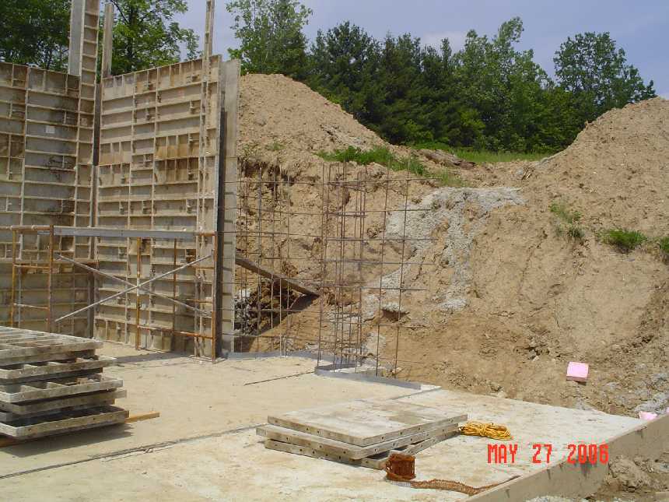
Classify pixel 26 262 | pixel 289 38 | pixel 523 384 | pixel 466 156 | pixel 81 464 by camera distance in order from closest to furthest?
pixel 81 464 < pixel 523 384 < pixel 26 262 < pixel 466 156 < pixel 289 38

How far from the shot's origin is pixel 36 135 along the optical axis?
53.7 ft

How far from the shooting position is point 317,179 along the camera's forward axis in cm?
2080

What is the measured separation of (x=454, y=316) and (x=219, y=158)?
19.6 feet

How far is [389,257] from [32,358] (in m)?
10.7

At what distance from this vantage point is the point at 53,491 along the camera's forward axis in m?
6.48

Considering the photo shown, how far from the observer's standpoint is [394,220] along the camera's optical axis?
17.9 m

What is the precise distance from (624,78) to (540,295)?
5031 centimetres

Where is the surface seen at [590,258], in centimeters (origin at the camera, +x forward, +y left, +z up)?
(1419, -520, -14)

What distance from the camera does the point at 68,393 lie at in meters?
7.89

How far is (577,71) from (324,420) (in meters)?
60.0

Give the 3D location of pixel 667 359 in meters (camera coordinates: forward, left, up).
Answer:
(12.20, -5.81, -1.89)

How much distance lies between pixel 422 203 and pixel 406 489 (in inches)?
464

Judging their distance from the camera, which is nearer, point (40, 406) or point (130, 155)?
point (40, 406)

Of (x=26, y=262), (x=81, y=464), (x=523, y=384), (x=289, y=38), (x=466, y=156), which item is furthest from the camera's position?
(x=289, y=38)

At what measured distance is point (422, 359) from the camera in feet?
46.6

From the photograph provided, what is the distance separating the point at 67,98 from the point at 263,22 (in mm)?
38648

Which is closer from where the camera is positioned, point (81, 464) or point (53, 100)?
point (81, 464)

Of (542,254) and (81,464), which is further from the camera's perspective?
(542,254)

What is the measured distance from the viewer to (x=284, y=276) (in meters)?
17.9

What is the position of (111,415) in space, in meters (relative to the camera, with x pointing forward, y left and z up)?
(8.34, 2.66, -1.96)

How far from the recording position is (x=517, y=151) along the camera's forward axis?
156 feet

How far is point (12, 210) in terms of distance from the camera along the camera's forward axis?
52.6 feet
